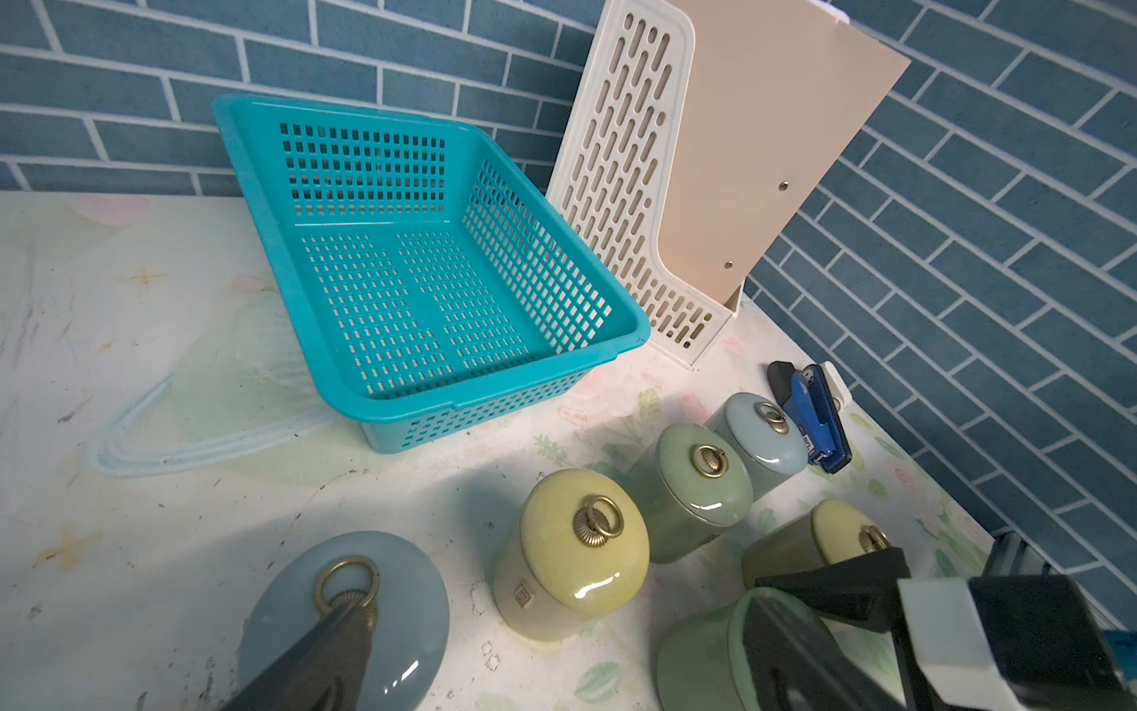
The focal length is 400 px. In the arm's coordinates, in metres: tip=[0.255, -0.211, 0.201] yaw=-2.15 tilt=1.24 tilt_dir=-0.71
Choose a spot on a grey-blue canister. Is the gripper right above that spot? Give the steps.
Grey-blue canister: pixel (393, 591)
Going straight down, the gripper lands at: (440, 702)
Error right in the picture ≈ -0.038 m
Error up in the picture ≈ 0.027 m
Picture right, in the arm's axes = (cos(yaw), sin(yaw)) = (cos(-2.15), sin(-2.15)) = (-0.547, -0.837)
Picture up, in the arm's axes = (-sin(yaw), cos(yaw)) = (0.837, -0.547)
Move = error right × picture right + error up × picture up = -0.038 × (-0.547, -0.837) + 0.027 × (0.837, -0.547) = (0.043, 0.017) m
Goal = tip + move = (0.255, -0.211) + (0.043, 0.017) = (0.298, -0.194) m
Length of the move = √(0.043² + 0.017²) = 0.046 m
Lined up (within 0.02 m)? 0.046 ≥ 0.02, so no
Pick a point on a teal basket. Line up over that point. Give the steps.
Teal basket: pixel (257, 204)
Going straight down, the gripper lands at: (440, 702)
Error right in the picture ≈ -0.188 m
Error up in the picture ≈ 0.247 m
Picture right, in the arm's axes = (cos(yaw), sin(yaw)) = (cos(-2.15), sin(-2.15)) = (-0.547, -0.837)
Picture up, in the arm's axes = (-sin(yaw), cos(yaw)) = (0.837, -0.547)
Move = error right × picture right + error up × picture up = -0.188 × (-0.547, -0.837) + 0.247 × (0.837, -0.547) = (0.310, 0.022) m
Goal = tip + move = (0.255, -0.211) + (0.310, 0.022) = (0.565, -0.189) m
Length of the move = √(0.310² + 0.022²) = 0.311 m
Lined up already (within 0.02 m)? 0.311 ≥ 0.02, so no
